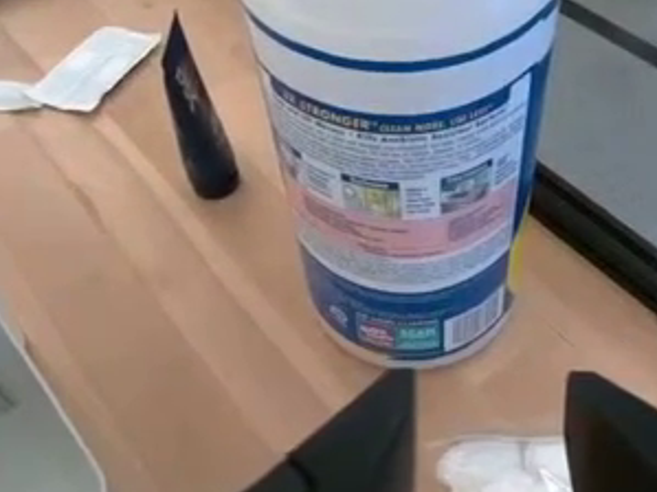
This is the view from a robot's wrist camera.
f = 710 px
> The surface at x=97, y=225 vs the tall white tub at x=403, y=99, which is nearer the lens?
The tall white tub at x=403, y=99.
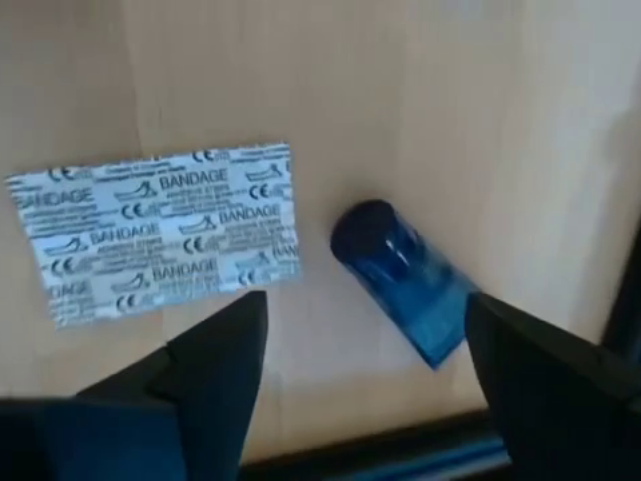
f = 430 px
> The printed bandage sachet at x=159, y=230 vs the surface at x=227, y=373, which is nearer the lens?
The surface at x=227, y=373.
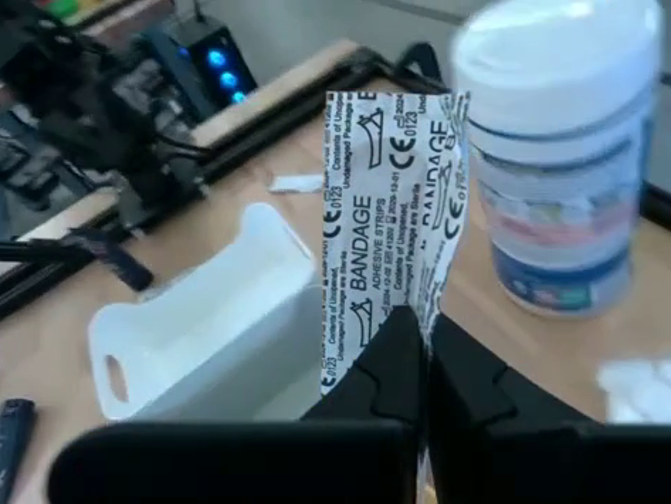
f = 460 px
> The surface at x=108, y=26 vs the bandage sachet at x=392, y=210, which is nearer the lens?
The bandage sachet at x=392, y=210.
